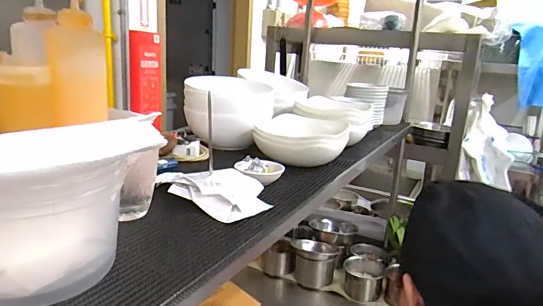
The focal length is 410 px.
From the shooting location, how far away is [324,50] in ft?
8.505

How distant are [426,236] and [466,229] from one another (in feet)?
0.163

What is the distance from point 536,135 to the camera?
2.053m

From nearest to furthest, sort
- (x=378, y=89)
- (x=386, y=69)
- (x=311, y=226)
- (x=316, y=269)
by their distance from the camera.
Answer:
(x=378, y=89)
(x=316, y=269)
(x=311, y=226)
(x=386, y=69)

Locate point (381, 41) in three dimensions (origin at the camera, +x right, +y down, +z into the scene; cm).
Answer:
(35.6, -36.1, 133.2)

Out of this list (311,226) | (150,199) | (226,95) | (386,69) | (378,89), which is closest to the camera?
(150,199)

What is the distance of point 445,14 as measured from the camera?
124.5 centimetres

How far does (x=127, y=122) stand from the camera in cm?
30.9

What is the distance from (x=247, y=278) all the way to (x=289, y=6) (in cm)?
169.6

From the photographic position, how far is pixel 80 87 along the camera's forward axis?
51.1 cm

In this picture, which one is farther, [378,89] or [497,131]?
[497,131]

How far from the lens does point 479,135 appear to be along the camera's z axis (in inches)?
50.01

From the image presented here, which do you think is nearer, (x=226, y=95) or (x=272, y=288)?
(x=226, y=95)

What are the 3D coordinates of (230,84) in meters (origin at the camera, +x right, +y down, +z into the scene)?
(-0.082, -0.137, 0.823)

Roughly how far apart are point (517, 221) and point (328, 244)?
0.940 metres

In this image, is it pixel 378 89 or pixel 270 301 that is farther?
pixel 270 301

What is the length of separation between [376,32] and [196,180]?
1017 millimetres

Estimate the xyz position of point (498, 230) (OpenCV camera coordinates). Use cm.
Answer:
(23.0, 7.8, 41.8)

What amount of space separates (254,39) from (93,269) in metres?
2.254

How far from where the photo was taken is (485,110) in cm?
129.6

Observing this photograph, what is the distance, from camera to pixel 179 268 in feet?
1.220

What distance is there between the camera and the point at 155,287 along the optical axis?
34.2 centimetres

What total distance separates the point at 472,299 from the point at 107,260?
0.354 metres
